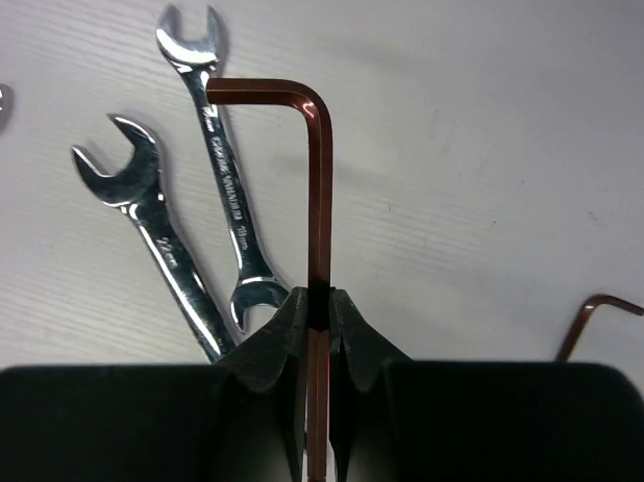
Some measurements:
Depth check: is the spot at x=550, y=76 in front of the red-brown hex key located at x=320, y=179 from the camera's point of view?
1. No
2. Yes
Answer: 1
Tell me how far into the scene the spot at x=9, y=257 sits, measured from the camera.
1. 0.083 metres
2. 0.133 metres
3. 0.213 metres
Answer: 3
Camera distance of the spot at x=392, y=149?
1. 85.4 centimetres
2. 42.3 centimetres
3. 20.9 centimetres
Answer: 3
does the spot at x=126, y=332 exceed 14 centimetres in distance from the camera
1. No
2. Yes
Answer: 2
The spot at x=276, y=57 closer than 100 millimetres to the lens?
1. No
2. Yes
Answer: 1
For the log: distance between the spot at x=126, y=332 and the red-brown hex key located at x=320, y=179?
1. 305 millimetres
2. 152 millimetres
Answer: 2
